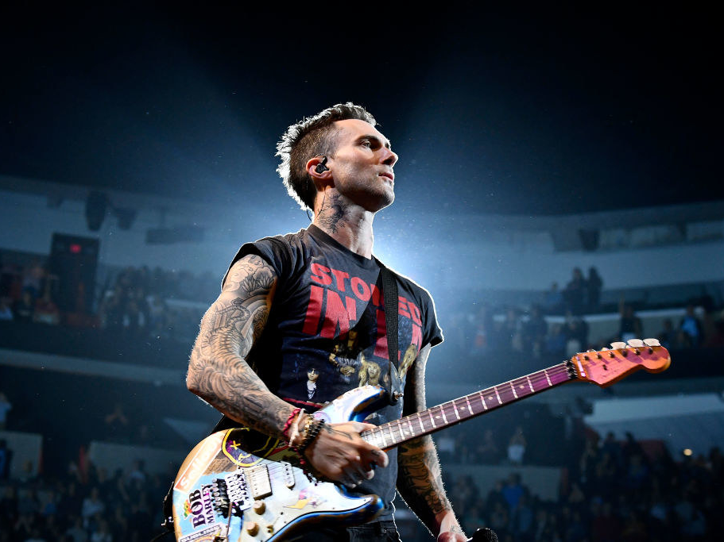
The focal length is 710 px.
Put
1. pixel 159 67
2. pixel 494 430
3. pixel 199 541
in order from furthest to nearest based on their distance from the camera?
pixel 494 430 > pixel 159 67 > pixel 199 541

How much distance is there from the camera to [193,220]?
14.5 metres

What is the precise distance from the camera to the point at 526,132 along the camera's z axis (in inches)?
368

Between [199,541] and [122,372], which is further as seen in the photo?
[122,372]

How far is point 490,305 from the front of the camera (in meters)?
13.7

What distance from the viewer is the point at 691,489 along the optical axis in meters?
10.4

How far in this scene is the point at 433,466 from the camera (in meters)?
2.91

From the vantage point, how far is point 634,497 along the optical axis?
10.7 m

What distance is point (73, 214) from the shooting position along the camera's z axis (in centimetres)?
1459

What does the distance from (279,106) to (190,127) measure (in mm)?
1303

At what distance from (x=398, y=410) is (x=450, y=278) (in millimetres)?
10696

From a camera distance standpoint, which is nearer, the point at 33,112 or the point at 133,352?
the point at 33,112

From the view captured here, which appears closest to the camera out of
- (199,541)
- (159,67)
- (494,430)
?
(199,541)

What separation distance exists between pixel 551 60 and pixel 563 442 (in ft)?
22.9

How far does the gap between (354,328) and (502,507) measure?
9.27m

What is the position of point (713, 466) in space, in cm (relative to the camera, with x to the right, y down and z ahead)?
(536, 299, 1080)

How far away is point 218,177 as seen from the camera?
9.64 meters

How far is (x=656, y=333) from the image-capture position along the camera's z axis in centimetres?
1465

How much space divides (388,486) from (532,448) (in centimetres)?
1077

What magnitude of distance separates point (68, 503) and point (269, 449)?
10.0 m

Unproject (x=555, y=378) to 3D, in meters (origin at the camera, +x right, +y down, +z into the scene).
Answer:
(0.64, 0.36, 2.35)

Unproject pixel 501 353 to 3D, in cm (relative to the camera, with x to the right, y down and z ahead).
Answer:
(253, 149, 1279)

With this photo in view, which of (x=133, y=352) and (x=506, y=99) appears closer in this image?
(x=506, y=99)
